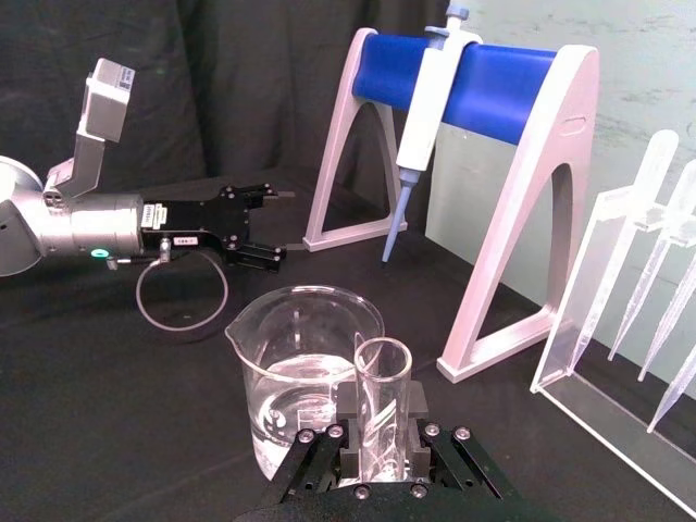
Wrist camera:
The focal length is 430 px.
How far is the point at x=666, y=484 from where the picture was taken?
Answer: about 308 mm
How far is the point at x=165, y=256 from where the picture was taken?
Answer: about 378 mm
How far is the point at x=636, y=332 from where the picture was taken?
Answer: about 696 mm
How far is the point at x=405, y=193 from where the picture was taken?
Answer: about 414 mm
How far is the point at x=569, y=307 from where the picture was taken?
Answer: about 334 mm
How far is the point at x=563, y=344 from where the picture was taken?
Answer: about 354 mm
